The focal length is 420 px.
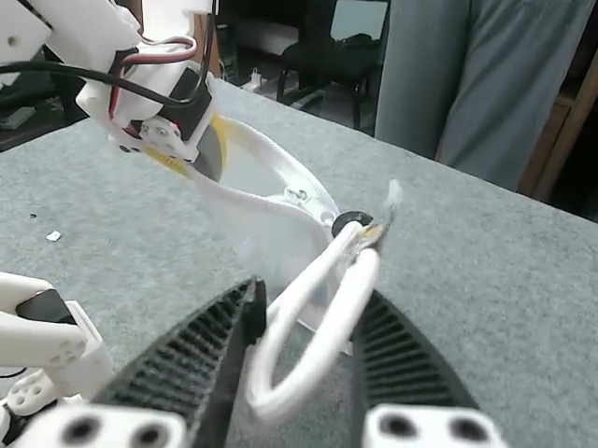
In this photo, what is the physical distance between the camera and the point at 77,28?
18.7 centimetres

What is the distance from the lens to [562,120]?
1.151 metres

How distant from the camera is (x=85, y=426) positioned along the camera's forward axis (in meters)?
0.073

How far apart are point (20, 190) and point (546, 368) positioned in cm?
60.1

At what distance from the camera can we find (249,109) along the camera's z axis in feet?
2.283

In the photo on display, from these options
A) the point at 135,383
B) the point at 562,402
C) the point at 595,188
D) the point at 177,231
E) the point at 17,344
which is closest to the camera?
the point at 135,383

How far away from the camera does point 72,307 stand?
0.280 m

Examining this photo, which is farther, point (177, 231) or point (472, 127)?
point (472, 127)

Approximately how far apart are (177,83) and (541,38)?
756 mm

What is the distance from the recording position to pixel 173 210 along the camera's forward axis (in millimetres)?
498

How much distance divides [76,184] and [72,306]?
1.029ft

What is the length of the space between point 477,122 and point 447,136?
0.281 ft

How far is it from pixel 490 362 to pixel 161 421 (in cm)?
32.7

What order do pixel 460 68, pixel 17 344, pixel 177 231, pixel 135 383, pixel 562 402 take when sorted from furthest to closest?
pixel 460 68 > pixel 177 231 > pixel 562 402 > pixel 17 344 > pixel 135 383

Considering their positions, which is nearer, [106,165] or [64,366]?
[64,366]

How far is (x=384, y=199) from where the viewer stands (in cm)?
50.0

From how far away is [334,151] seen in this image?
1.922ft

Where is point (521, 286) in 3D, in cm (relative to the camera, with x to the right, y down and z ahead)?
(21.3, 6.1, 39.5)

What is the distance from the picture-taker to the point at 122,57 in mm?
208

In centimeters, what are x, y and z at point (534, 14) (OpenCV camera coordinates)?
(41.3, -35.2, 72.1)

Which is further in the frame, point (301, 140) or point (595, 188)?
point (595, 188)

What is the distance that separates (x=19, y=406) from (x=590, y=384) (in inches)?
16.13

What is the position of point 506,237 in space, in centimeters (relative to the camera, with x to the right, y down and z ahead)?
(22.4, 1.8, 44.5)
